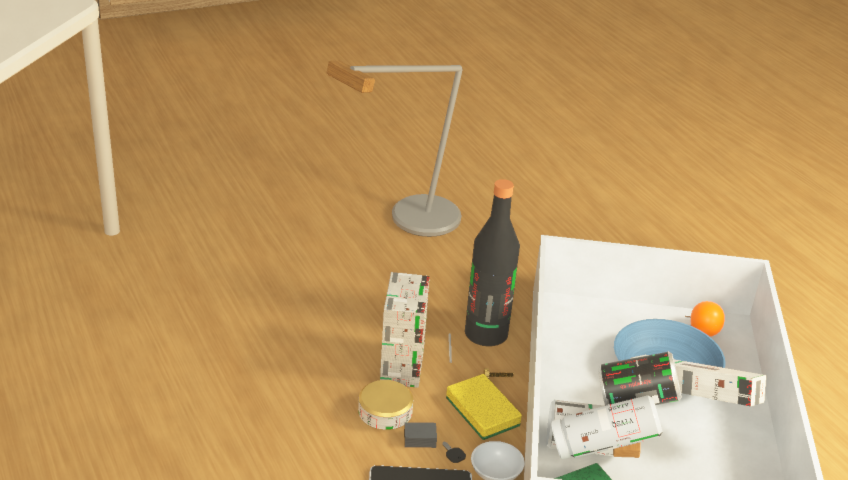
> the bowl at column 497, row 461 vs the spot at column 597, row 252, which is further away
spot at column 597, row 252
> the spot at column 818, row 260 vs the can at column 385, row 404, which is further away
spot at column 818, row 260
> the spot at column 609, row 463 vs the spot at column 357, row 108, which is further away
spot at column 357, row 108
> what depth is the bottle at column 493, row 273 at
Answer in metres.
1.86
> Along the viewing direction, how far away is the block at column 420, row 435 in metres?
1.73
